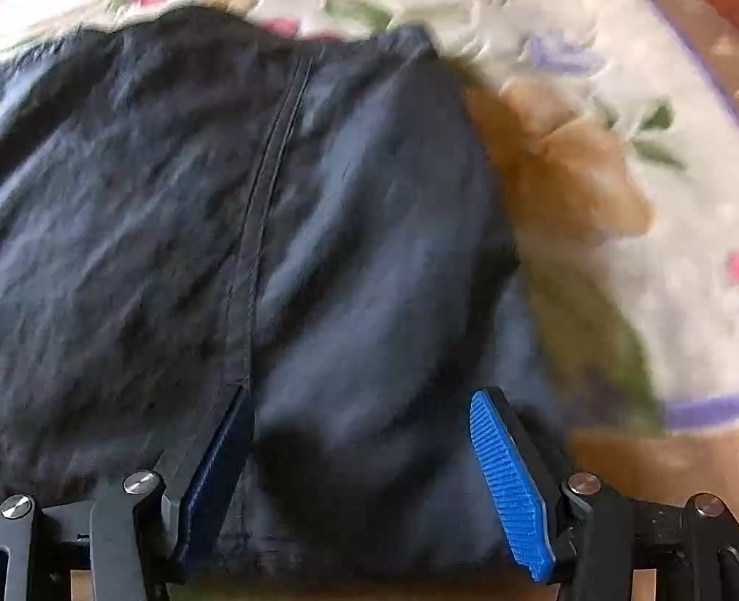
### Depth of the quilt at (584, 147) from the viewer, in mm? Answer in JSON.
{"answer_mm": 292}

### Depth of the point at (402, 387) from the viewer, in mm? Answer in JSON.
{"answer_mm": 145}

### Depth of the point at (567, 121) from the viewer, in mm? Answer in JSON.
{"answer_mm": 307}

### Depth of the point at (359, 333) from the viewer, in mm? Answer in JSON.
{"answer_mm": 155}

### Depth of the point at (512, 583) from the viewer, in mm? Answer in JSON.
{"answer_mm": 131}

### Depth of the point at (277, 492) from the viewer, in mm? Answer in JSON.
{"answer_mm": 128}

